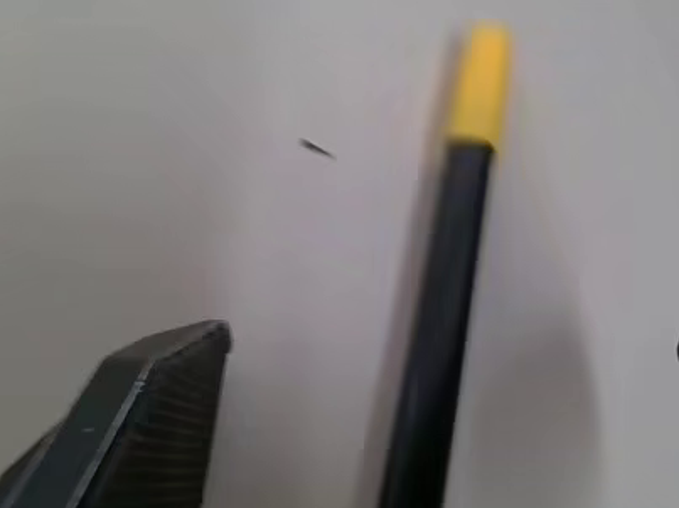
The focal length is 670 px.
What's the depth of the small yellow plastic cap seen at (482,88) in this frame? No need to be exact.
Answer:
5 inches
